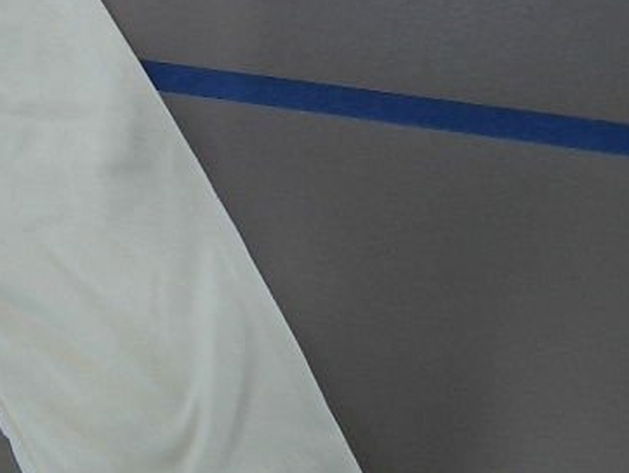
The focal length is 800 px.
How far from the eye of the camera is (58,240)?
0.890 feet

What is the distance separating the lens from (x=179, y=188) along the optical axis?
0.878 feet

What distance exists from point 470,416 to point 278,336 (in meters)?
0.066

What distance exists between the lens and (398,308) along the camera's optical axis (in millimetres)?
266

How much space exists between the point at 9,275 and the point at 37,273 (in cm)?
1.0

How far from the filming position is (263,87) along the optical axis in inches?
10.46

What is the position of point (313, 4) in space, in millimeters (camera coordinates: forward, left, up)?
(265, 0, 77)

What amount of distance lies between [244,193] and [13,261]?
0.084m

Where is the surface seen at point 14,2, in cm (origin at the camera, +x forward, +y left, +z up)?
(27.1, 10.5, 8.2)

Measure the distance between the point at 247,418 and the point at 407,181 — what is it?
0.093 m

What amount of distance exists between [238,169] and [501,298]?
0.094 metres

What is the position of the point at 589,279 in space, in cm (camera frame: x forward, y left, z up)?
(26.2, -8.6, -1.3)

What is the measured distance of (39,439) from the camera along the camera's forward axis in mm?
270

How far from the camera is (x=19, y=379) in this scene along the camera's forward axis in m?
0.271

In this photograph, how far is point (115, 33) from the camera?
0.880 ft

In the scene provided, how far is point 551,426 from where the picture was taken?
264 millimetres

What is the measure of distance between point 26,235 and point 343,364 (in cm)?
11.7

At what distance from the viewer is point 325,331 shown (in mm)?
268
